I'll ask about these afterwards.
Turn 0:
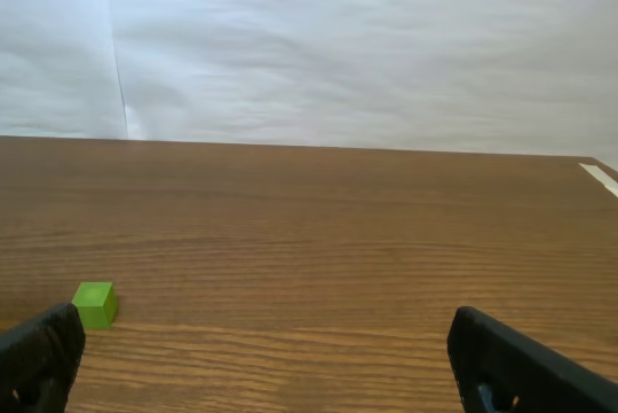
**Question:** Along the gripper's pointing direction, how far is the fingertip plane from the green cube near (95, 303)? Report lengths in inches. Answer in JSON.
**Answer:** {"estimate_in": 5.9}

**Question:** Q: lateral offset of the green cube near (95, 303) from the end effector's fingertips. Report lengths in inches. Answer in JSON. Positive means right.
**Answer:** {"right_in": -5.4}

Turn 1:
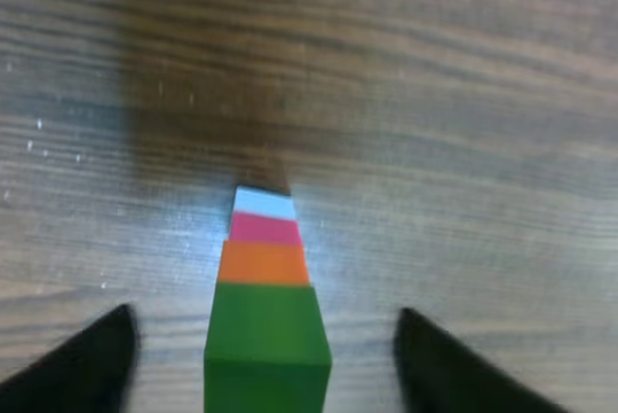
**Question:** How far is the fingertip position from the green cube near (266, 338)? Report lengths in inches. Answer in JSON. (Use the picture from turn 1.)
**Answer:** {"estimate_in": 0.7}

